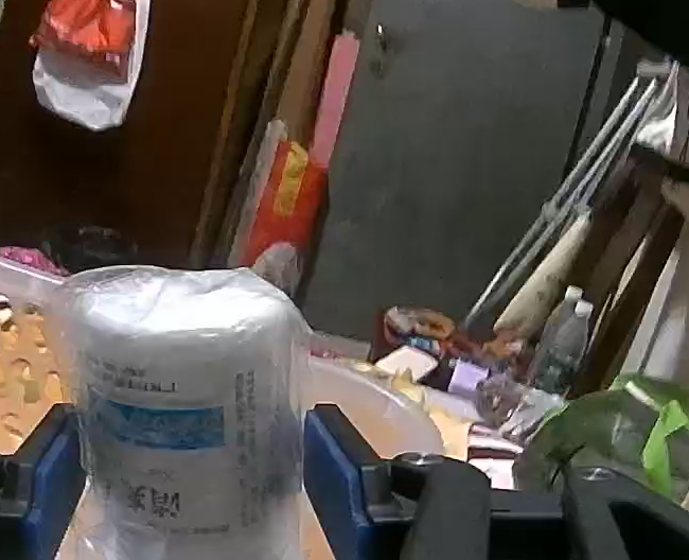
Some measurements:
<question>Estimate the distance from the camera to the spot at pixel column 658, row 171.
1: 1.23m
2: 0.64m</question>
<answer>1</answer>
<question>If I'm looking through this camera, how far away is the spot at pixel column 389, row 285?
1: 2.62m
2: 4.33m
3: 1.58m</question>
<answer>1</answer>
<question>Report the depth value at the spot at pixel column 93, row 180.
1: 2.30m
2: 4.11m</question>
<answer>1</answer>
